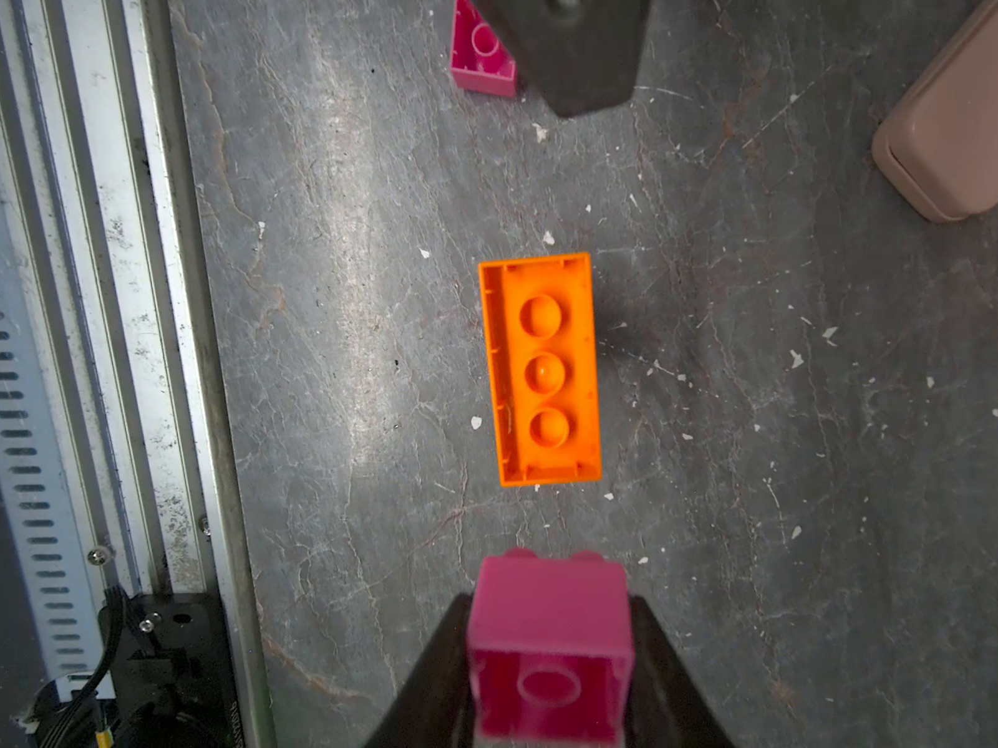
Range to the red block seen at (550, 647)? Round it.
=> It's roughly 3 inches from the lens.
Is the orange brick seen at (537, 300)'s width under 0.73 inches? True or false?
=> False.
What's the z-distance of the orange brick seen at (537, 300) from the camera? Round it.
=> It's roughly 5 inches from the lens.
